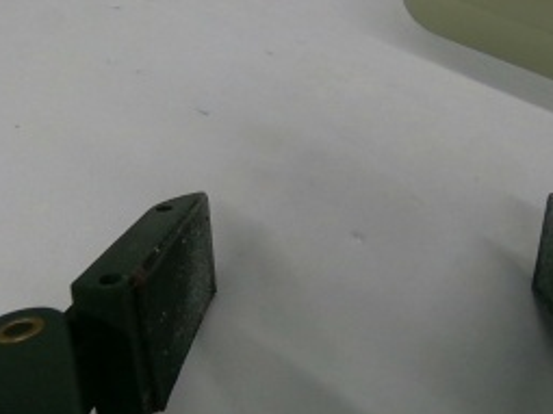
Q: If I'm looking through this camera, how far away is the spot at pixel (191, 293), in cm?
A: 8.3 centimetres
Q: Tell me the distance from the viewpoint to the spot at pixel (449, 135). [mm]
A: 118 millimetres
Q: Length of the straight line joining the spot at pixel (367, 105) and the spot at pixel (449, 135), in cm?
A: 2.3 centimetres
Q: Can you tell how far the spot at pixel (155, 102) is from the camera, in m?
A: 0.134 metres
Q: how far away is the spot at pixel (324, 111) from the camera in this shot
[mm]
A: 126 millimetres
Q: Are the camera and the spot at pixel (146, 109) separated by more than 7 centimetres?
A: yes
